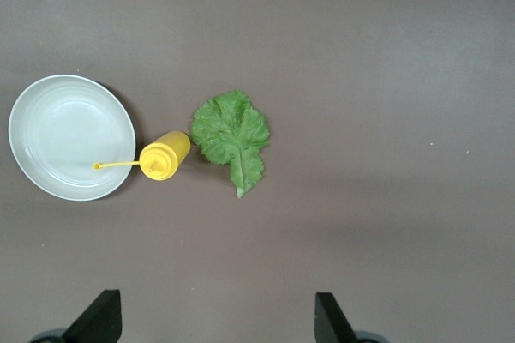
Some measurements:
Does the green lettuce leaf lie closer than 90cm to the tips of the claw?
Yes
